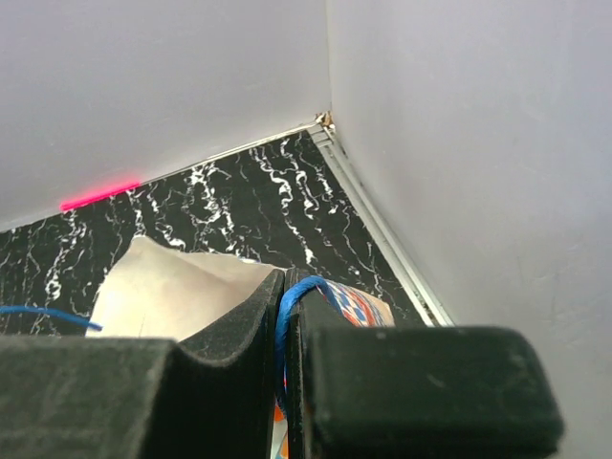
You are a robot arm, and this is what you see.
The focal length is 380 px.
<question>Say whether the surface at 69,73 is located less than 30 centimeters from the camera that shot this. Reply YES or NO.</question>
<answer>NO</answer>
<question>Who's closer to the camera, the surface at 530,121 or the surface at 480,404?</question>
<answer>surface at 480,404</answer>
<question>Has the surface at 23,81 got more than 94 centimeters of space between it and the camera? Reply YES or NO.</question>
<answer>NO</answer>
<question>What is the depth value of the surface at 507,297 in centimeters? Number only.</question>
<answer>39.3</answer>
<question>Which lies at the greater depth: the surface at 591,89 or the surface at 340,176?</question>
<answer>surface at 340,176</answer>
